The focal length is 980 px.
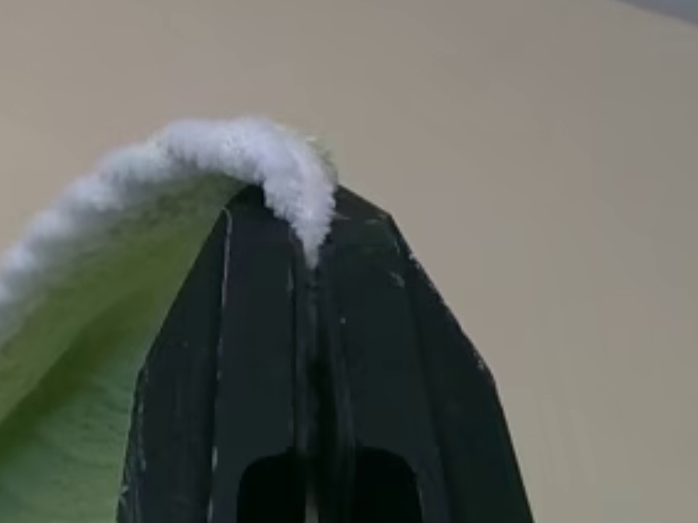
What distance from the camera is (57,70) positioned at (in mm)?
653

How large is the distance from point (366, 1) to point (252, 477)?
33.36 inches

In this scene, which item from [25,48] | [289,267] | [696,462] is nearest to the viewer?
[289,267]

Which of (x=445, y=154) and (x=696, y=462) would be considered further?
(x=445, y=154)

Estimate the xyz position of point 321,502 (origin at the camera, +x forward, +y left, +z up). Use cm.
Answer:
(8.8, 0.3, -2.1)

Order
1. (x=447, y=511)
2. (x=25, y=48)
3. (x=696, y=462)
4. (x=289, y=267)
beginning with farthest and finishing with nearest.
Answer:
(x=25, y=48)
(x=696, y=462)
(x=289, y=267)
(x=447, y=511)

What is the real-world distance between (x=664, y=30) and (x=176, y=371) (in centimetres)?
99.2

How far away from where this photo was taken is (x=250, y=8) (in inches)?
32.07

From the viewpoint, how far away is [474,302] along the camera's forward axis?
1.821ft

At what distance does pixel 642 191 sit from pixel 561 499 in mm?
310

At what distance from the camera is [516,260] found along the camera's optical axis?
599 millimetres

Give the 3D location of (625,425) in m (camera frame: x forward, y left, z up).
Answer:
(0.505, -0.130, -0.077)

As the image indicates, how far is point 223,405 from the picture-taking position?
86 millimetres

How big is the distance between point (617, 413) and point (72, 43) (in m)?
0.441

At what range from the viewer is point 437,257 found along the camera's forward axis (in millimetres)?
580

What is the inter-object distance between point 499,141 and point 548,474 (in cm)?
30.8

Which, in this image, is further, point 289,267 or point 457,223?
point 457,223

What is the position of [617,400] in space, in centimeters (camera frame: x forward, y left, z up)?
(51.9, -13.0, -6.7)

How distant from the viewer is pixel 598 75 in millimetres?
859

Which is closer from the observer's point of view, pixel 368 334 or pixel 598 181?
pixel 368 334

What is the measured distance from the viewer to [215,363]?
0.091m

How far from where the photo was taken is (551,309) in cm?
56.8

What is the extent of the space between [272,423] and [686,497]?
433mm
